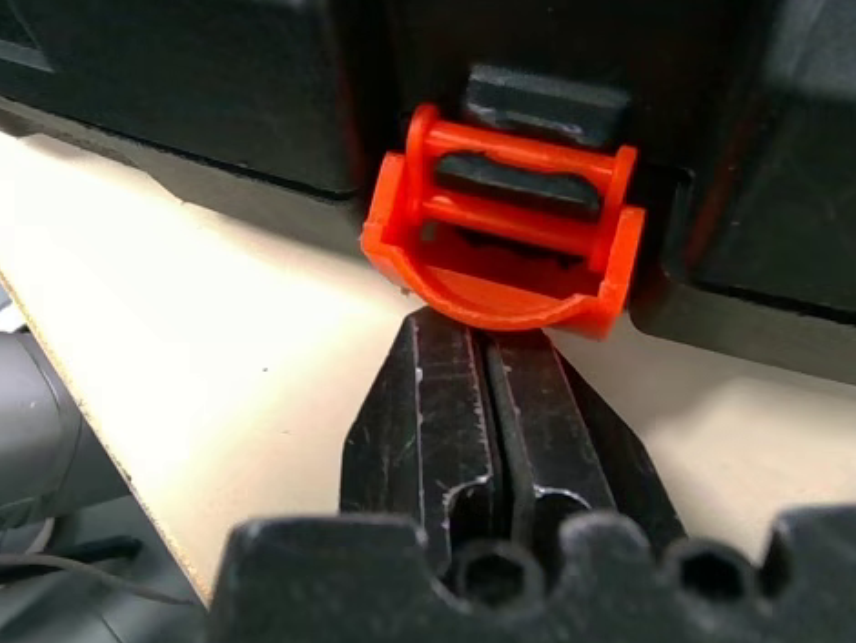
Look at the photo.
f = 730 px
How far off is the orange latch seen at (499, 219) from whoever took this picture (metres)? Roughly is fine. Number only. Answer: 0.08
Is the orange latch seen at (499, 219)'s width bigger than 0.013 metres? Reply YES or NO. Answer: YES
